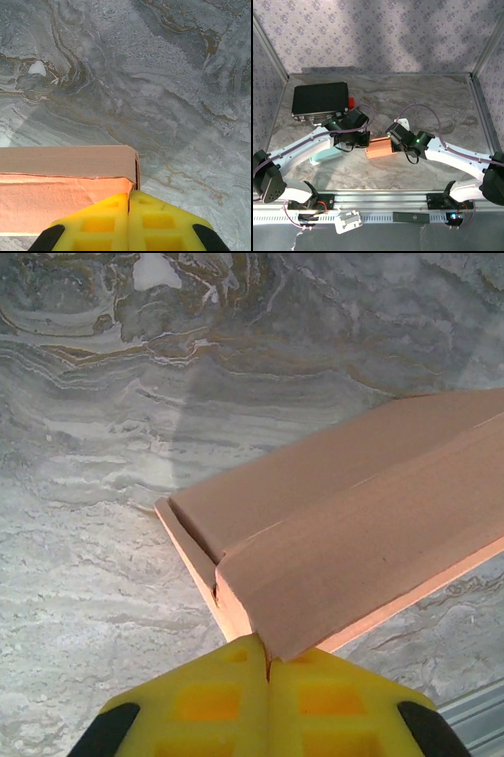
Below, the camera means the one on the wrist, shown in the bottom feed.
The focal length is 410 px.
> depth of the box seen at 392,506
0.106 m
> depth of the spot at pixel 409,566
0.091 m
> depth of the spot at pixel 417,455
0.123 m
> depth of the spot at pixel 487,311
0.246 m
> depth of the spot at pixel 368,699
0.063 m
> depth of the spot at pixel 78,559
0.200 m
